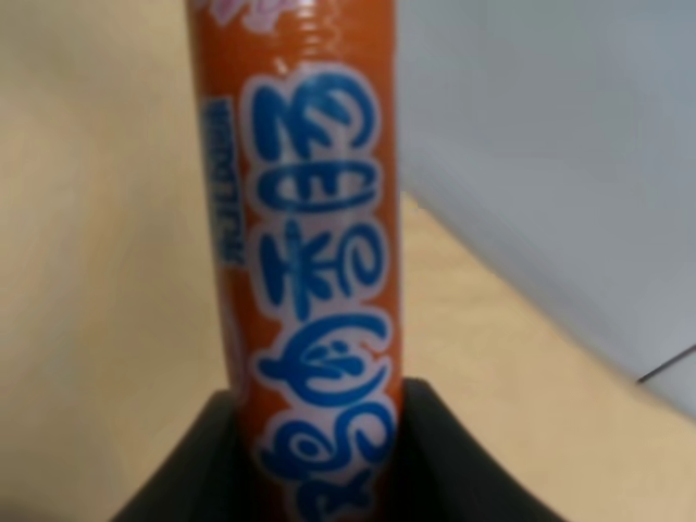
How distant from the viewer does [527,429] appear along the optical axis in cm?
43.5

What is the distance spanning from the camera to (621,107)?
1.247 ft

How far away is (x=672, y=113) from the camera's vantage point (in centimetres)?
36.4

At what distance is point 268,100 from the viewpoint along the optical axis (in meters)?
0.082

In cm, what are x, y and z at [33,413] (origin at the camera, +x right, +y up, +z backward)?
(-16.9, -7.3, -35.4)

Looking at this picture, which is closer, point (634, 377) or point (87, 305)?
point (87, 305)

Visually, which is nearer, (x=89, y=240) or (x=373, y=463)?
(x=373, y=463)

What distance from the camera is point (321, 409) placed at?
9.3cm

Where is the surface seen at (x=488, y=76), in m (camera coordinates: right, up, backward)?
(0.084, 0.125, -0.422)

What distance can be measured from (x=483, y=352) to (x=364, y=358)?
1.239ft

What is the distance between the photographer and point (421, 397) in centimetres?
10.4

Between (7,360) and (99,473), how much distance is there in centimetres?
8.2

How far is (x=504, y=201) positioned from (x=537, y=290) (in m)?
0.076

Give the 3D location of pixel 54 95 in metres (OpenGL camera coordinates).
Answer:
(-0.205, 0.123, -0.460)

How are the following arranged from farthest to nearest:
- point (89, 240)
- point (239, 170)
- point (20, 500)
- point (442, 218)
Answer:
point (442, 218), point (89, 240), point (20, 500), point (239, 170)

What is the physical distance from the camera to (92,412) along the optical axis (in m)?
0.363

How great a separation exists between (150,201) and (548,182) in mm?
262

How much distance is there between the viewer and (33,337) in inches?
14.80

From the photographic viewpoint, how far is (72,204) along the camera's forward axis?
1.399 ft

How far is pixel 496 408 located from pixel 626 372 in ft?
0.377

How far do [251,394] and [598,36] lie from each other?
1.122 feet

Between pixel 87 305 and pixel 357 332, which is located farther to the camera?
pixel 87 305

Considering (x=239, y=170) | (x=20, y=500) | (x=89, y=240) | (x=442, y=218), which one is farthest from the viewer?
(x=442, y=218)
